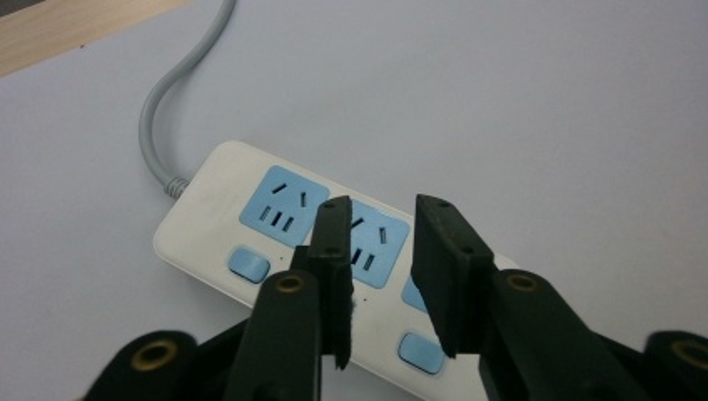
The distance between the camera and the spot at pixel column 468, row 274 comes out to 7 centimeters.
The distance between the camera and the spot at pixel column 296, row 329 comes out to 6 centimeters.
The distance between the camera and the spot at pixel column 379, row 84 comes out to 24 centimeters.
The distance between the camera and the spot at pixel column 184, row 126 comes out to 23 centimeters.
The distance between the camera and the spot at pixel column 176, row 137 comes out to 23 centimeters.
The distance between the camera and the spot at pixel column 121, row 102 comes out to 24 centimeters.
